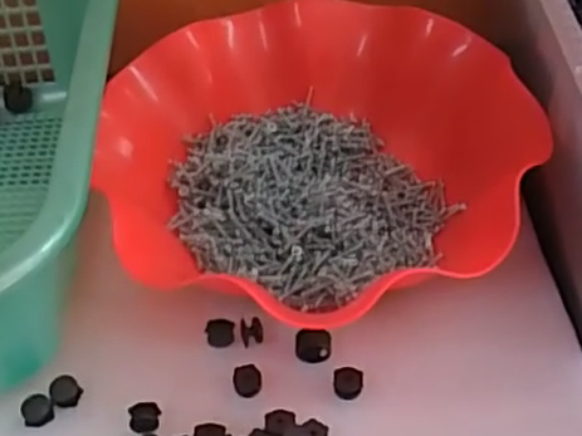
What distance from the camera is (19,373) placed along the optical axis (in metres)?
0.36

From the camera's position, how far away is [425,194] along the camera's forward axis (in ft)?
1.41

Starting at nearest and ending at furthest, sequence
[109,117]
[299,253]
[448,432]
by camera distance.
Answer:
[448,432] → [299,253] → [109,117]

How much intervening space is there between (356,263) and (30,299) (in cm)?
15.2

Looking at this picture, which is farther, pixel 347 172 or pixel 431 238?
pixel 347 172

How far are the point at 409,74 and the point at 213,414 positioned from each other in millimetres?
225

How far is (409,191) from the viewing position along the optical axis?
42.9 cm

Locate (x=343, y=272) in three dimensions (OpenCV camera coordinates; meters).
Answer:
(0.025, 0.026, 0.371)

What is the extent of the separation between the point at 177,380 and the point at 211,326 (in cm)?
3.0

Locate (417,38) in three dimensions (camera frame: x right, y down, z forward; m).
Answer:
(0.073, -0.103, 0.452)

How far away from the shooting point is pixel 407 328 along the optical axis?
0.38 metres

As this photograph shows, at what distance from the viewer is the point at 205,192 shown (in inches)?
16.59

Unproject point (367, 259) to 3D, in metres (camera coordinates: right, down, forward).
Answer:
(0.037, 0.020, 0.376)

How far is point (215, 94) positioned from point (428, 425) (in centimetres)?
23.0

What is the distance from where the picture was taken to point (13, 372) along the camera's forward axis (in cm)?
35.8

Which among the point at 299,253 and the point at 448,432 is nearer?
the point at 448,432

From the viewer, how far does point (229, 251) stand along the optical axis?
1.294 ft

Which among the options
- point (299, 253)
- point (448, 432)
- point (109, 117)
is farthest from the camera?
point (109, 117)

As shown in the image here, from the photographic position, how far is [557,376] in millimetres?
358

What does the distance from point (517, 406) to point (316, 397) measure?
0.09 metres

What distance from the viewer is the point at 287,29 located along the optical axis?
0.47 metres

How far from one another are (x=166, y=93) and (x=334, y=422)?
0.22 metres
